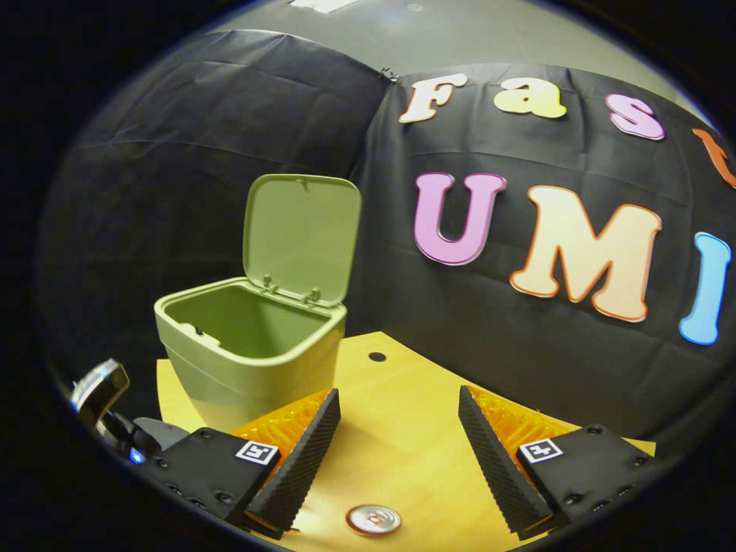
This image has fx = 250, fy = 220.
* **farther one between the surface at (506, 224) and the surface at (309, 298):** the surface at (506, 224)
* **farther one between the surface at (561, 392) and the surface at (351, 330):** the surface at (351, 330)
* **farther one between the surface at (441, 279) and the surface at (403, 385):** the surface at (441, 279)
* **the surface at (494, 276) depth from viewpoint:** 560 millimetres
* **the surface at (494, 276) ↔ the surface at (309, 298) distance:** 466 millimetres
